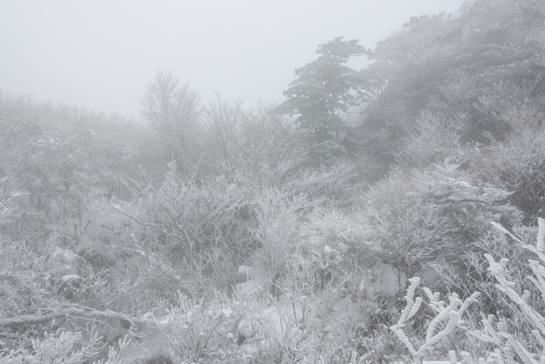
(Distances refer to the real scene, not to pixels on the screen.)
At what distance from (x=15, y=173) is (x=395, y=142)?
68.7ft

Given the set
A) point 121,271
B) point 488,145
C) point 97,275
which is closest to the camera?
point 97,275

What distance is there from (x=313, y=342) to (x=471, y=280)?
21.2 ft

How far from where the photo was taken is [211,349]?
17.5ft

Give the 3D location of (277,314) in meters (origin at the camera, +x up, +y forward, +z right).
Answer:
(-3.80, 8.05, 0.11)

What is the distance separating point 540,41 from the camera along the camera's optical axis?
1550cm

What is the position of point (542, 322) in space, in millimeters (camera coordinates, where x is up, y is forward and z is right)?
(-1096, 2324, 2109)

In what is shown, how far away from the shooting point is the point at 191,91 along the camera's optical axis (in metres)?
19.5

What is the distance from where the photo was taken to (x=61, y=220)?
12.3 metres

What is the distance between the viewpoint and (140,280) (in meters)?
9.47

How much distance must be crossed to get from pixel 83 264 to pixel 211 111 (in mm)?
11051

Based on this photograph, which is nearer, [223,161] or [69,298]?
[69,298]

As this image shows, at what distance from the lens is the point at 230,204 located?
1236 centimetres

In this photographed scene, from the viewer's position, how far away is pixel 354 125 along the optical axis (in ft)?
77.6

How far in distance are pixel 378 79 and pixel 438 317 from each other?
2270 cm

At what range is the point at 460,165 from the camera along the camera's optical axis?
1293cm

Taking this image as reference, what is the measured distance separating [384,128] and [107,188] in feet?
60.1

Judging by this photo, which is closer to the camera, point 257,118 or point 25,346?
point 25,346

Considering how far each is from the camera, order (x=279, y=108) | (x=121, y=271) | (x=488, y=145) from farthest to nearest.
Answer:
(x=279, y=108)
(x=488, y=145)
(x=121, y=271)

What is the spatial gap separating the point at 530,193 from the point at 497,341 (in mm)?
10730

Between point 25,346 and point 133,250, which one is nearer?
point 25,346

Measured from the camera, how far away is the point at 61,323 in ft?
27.9

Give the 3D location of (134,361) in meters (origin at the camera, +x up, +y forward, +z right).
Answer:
(-5.69, 8.67, -4.42)
